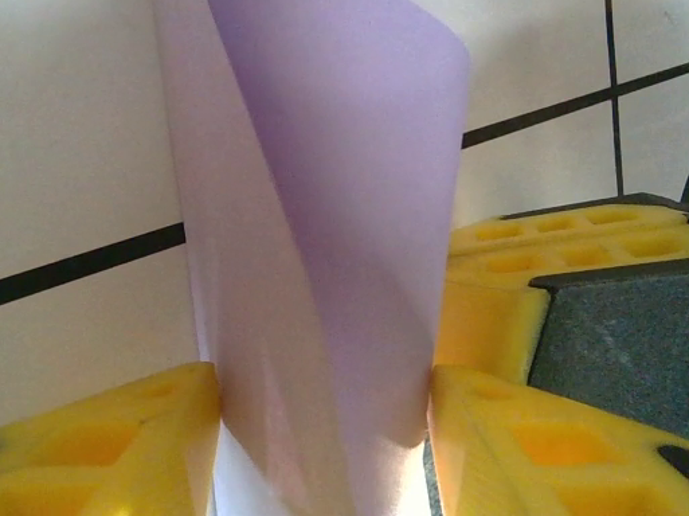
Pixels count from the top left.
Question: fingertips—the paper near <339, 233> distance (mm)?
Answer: 29

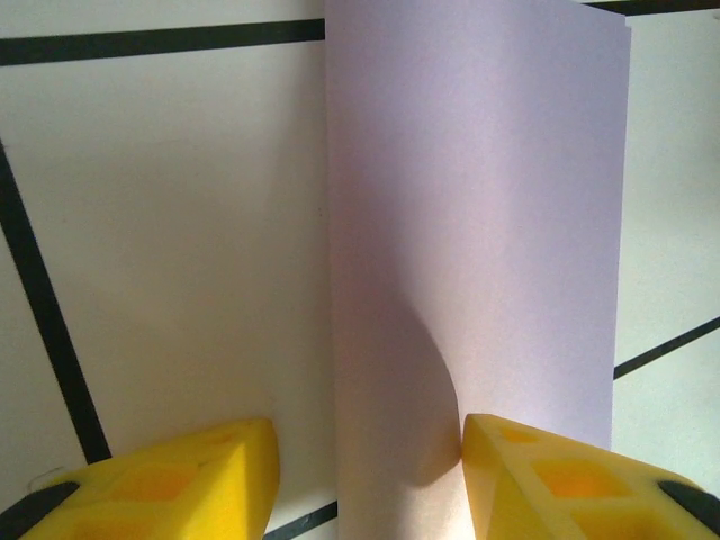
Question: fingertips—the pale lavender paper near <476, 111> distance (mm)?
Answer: 77

